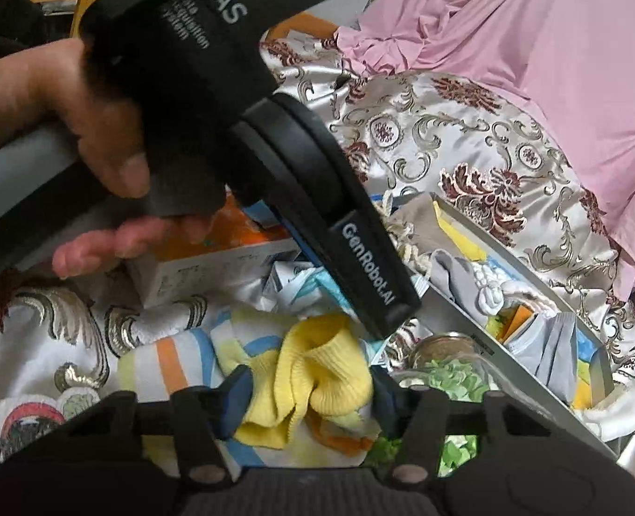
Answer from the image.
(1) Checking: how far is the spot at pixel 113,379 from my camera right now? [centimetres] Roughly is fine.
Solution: 14
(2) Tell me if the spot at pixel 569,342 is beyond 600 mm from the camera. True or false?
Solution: false
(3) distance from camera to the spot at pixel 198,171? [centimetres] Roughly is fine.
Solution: 12
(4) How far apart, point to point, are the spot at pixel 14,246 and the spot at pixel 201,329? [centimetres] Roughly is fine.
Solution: 11
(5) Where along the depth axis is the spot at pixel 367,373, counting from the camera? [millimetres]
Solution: 117
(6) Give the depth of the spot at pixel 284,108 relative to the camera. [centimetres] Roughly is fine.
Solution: 9
